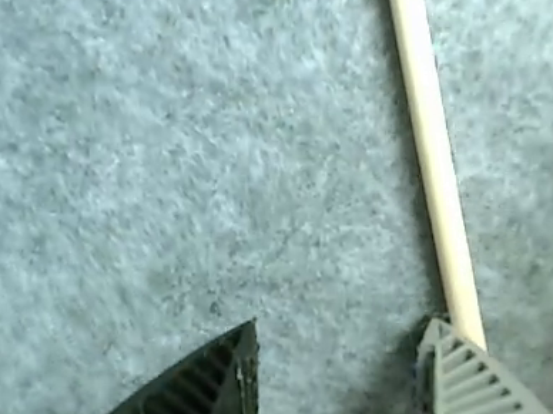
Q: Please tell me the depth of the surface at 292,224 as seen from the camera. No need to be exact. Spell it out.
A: twelve centimetres
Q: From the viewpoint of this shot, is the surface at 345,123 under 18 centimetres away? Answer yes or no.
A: yes
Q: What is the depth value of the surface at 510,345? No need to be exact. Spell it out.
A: twelve centimetres
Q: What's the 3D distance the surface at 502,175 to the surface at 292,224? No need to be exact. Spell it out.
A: four centimetres
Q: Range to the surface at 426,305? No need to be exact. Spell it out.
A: twelve centimetres
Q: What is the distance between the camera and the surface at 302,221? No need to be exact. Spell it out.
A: twelve centimetres
